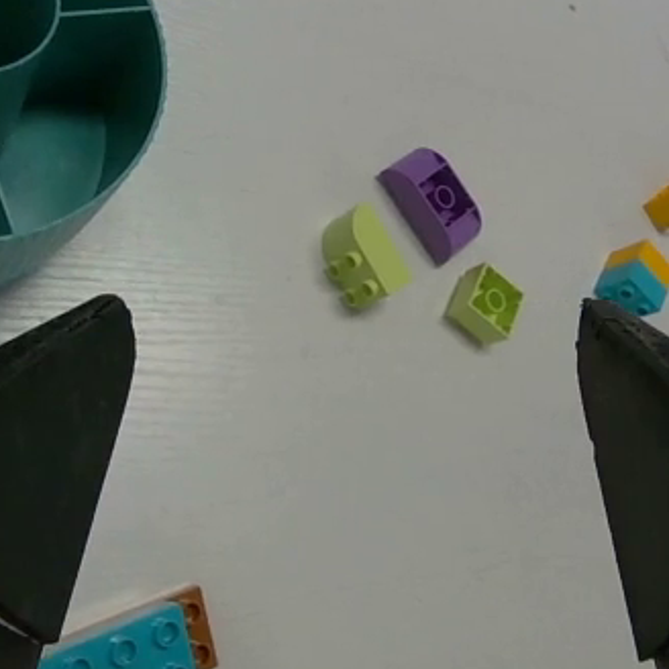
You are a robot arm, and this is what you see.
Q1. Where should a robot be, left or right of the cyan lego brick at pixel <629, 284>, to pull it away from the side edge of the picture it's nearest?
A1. left

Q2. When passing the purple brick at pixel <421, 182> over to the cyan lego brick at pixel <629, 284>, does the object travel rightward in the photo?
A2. yes

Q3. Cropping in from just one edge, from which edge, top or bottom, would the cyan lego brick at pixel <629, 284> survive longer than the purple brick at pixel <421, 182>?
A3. top

